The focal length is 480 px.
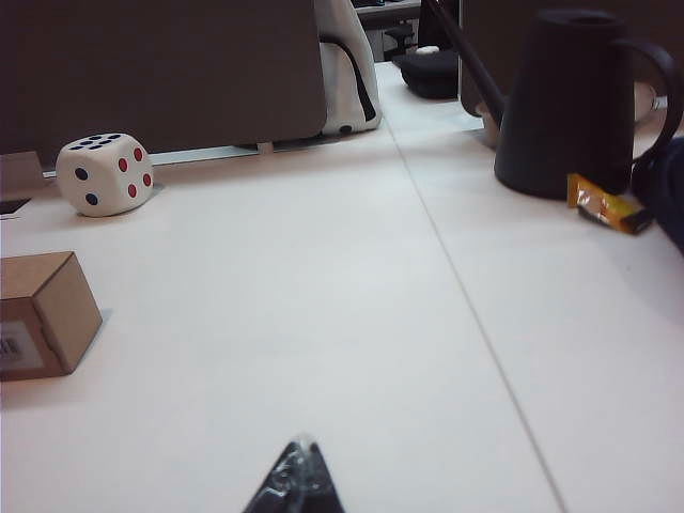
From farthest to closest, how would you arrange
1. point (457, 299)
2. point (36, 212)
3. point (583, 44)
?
point (36, 212) → point (583, 44) → point (457, 299)

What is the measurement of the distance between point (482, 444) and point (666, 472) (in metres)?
0.088

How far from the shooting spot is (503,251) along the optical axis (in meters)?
0.436

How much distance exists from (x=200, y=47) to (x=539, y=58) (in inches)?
17.02

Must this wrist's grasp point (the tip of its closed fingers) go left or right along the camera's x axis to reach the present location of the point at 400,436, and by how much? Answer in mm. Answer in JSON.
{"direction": "right", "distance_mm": 38}

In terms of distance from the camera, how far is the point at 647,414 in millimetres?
271

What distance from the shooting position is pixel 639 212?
45.8 centimetres

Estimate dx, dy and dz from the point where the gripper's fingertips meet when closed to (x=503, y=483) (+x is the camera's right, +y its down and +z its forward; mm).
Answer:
(87, 77, 149)

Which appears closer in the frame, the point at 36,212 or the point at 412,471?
the point at 412,471

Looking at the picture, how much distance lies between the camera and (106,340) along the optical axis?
0.380 m

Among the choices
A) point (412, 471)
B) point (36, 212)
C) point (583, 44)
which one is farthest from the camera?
point (36, 212)

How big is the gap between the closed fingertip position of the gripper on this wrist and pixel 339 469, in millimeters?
182

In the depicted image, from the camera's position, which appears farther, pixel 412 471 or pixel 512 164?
pixel 512 164

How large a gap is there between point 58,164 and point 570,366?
57.4cm

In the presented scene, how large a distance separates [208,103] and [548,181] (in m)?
0.469

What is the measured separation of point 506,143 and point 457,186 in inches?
2.75

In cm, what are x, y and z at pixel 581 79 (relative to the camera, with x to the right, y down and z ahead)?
(22.2, -16.7, 46.4)

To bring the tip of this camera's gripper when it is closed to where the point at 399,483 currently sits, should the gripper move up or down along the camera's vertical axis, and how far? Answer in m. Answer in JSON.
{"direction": "down", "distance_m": 0.080}

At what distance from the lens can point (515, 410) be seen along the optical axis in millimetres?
283

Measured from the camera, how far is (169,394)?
32.1 centimetres

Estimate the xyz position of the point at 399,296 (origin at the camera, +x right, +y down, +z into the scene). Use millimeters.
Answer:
(41, 34, 392)

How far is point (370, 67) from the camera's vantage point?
0.764 m

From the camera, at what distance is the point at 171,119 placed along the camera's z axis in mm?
703

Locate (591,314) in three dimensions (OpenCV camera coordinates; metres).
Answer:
(0.175, 0.043, 0.351)

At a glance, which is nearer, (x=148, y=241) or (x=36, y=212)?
(x=148, y=241)

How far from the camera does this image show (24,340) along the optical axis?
1.088 feet

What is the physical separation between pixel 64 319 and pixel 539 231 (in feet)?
1.332
